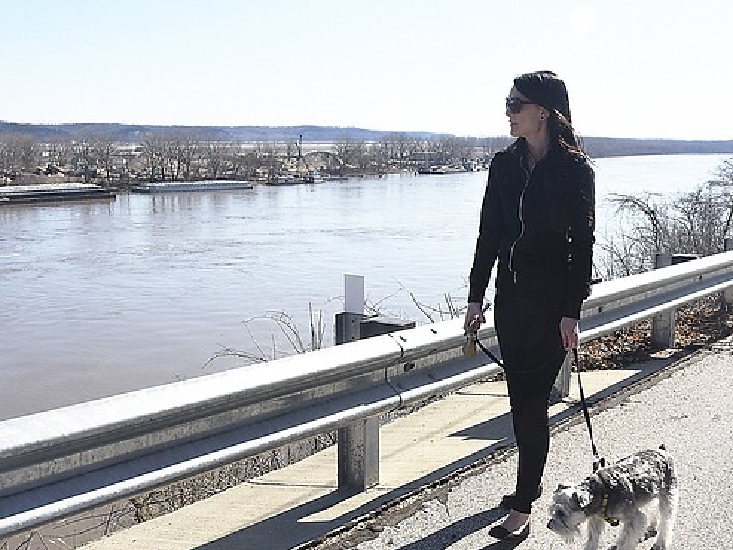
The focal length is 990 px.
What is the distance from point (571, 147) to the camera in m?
3.99

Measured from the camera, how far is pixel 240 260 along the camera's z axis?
111 feet

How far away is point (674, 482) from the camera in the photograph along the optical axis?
160 inches

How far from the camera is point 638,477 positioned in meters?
3.87

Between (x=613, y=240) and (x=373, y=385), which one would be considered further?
(x=613, y=240)

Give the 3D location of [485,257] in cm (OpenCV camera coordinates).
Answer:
(51, -7, 426)

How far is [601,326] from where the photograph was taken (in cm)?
625

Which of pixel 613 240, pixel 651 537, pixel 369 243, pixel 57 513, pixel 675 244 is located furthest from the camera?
pixel 369 243

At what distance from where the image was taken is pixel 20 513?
2.94m

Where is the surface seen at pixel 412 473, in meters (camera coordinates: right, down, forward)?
(0.23, 1.00, 5.00)

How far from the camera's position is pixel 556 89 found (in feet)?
13.1

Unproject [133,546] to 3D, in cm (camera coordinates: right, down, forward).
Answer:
(-103, 119, 432)

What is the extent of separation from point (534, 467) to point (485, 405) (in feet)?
7.89

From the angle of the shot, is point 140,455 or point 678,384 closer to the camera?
point 140,455

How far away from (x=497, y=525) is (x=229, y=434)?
1.22 metres

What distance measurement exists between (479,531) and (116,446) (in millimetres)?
1698

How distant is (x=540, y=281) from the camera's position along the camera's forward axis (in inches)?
160

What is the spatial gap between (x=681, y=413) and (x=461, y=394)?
1.57 metres

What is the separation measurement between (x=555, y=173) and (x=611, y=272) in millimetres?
19660

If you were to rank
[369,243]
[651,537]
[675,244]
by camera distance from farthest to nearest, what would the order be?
[369,243] → [675,244] → [651,537]

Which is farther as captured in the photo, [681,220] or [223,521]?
[681,220]

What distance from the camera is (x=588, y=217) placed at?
13.1ft

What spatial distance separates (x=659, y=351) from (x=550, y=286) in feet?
14.0
